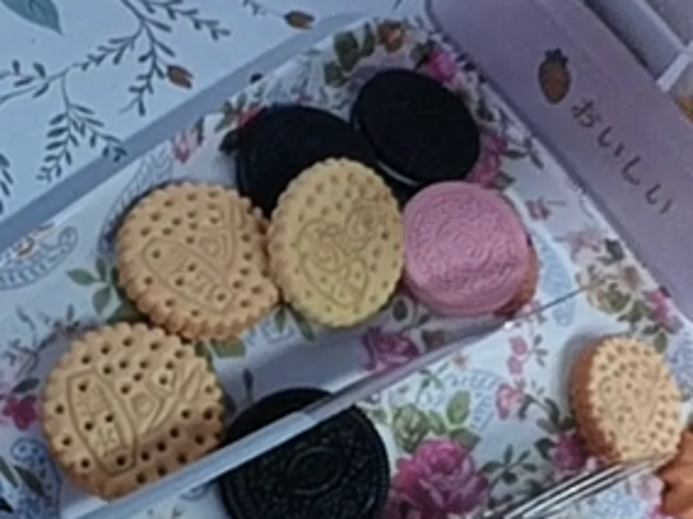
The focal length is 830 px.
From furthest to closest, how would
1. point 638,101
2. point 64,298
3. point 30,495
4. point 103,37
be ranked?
point 638,101, point 103,37, point 64,298, point 30,495

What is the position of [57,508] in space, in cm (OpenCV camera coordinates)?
(-7.2, 6.3, 19.5)

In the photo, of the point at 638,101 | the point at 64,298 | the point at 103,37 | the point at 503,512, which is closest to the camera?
the point at 64,298

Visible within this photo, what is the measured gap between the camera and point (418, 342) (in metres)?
0.258

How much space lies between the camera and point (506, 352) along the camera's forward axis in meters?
0.271

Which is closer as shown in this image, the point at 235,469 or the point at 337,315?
the point at 235,469

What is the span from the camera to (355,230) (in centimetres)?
24.3

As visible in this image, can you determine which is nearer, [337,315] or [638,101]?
[337,315]

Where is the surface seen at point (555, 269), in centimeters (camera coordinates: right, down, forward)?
(7.6, 0.3, 29.7)

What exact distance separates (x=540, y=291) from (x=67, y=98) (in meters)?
0.172

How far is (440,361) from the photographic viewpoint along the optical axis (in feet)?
0.848

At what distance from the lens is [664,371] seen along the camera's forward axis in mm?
286

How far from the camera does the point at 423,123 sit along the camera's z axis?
11.13 inches

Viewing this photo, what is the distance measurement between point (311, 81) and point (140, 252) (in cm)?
9.1

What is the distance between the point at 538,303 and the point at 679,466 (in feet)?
0.254

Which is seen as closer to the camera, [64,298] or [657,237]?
[64,298]

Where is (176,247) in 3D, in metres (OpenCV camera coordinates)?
(-0.047, -0.004, 0.227)

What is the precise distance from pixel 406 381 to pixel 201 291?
69 mm

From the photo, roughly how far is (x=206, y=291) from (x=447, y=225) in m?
0.084

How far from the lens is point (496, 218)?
0.889 feet

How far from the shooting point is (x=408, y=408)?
0.247 m

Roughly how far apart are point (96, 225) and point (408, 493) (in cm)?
11.8

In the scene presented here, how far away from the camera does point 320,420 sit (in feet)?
0.718
